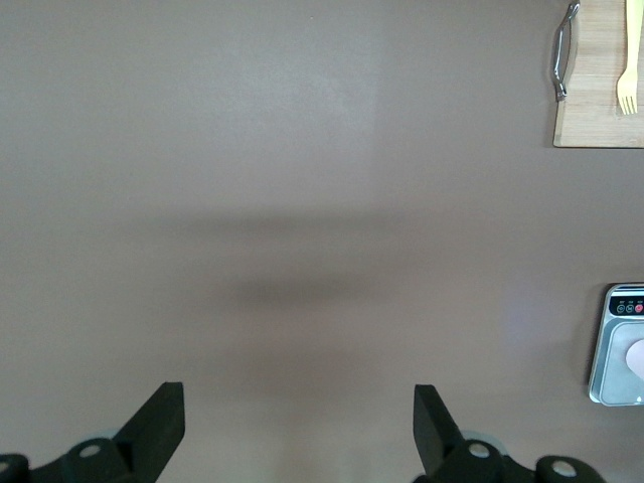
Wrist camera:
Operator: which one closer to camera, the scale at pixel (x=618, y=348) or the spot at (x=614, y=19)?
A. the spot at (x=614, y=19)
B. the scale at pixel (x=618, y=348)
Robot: A
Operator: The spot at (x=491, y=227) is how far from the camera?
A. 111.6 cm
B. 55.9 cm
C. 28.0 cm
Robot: B
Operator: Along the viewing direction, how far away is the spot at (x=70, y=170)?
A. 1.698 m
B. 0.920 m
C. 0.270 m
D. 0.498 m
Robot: D
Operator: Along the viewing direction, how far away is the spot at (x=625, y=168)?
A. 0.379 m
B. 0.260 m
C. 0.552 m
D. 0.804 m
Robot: C
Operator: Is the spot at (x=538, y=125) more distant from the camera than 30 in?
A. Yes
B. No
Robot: B
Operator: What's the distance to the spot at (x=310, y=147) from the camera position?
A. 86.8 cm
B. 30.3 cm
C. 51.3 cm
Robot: C
